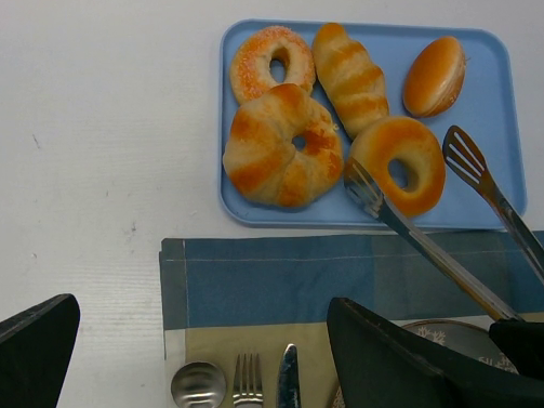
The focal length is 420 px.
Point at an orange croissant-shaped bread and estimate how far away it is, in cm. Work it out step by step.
Position in the image: (350, 79)
Opposite edges: (325, 89), (373, 63)
Span in pixels = sqrt((373 - 325)**2 + (89 - 63)**2) = 55 px
True span ~ 5.0 cm
Distance from the camera = focal length * true span / span in pixels = 420 * 5.0 / 55 = 38.2 cm
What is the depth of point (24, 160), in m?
0.41
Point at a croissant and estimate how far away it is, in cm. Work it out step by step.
Position in the image: (272, 173)
Opposite edges: (229, 178), (333, 122)
Span in pixels = sqrt((333 - 229)**2 + (178 - 122)**2) = 118 px
True span ~ 11.2 cm
Distance from the camera = focal length * true span / span in pixels = 420 * 11.2 / 118 = 39.9 cm
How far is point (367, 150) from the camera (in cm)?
37.2
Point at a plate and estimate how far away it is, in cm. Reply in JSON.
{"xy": [483, 109], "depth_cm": 44.1}
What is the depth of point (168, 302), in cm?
39.1
